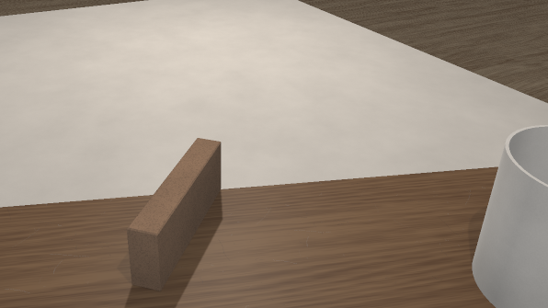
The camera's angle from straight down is 59°.
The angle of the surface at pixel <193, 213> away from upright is 0°.
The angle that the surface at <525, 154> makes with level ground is 90°.
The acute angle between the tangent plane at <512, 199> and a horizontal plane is 90°.
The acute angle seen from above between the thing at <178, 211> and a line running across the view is 76°.
